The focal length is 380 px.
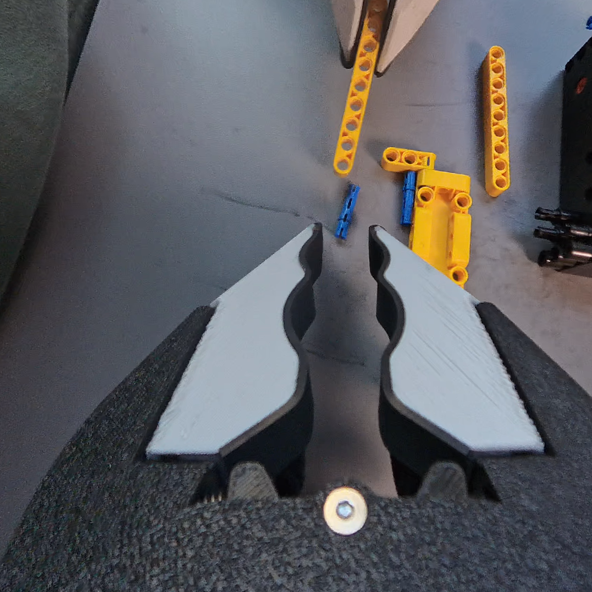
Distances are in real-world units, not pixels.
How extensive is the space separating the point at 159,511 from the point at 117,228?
0.426 ft

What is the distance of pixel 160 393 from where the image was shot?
0.08m

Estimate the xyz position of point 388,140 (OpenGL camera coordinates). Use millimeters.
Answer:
(43, 71, -162)

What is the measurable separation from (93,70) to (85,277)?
3.62 inches

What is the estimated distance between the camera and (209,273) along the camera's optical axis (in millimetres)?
160

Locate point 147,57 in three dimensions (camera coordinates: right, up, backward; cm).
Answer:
(-6.4, 10.7, -17.3)

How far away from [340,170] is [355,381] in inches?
3.35

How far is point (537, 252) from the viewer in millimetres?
152

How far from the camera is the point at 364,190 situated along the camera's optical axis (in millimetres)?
160

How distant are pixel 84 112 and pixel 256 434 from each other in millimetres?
166

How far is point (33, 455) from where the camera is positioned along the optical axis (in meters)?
0.16

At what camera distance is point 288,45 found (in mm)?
170

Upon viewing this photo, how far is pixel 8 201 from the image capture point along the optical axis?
0.14 m

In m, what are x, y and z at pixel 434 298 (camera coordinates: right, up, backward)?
(0.037, 0.000, -0.094)

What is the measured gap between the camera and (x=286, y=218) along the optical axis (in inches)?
6.33

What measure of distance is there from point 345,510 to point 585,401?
4.9 cm

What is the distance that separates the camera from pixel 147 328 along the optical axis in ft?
0.52

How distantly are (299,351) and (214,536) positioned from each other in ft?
0.12
